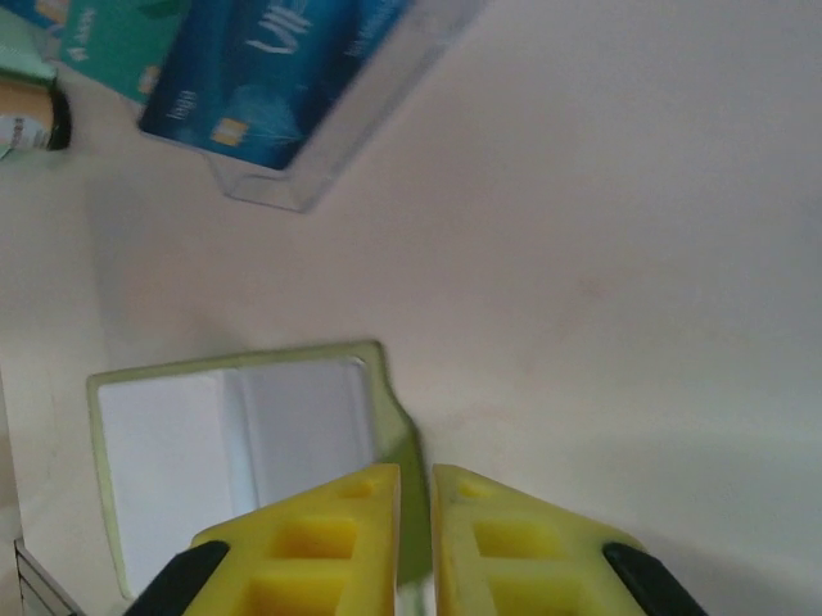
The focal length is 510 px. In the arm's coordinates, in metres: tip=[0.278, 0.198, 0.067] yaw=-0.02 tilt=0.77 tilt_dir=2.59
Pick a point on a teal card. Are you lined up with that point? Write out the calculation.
Teal card: at (118, 41)
Going straight down, the gripper lands at: (547, 416)
Error right in the image ≈ -0.110 m
Error up in the image ≈ 0.106 m
Image right, in the arm's axes = (cos(yaw), sin(yaw)) = (cos(-0.02), sin(-0.02)) = (1.000, -0.020)
Image up, in the arm's axes = (-sin(yaw), cos(yaw)) = (0.020, 1.000)
Move = error right · image right + error up · image up = -0.110 · (1.000, -0.020) + 0.106 · (0.020, 1.000) = (-0.108, 0.108) m
New position = tip + move = (0.278, 0.198) + (-0.108, 0.108) = (0.170, 0.306) m
Length of the move = √((-0.108)² + 0.108²) = 0.153 m
Lined up (within 0.02 m)? 0.153 ≥ 0.02, so no
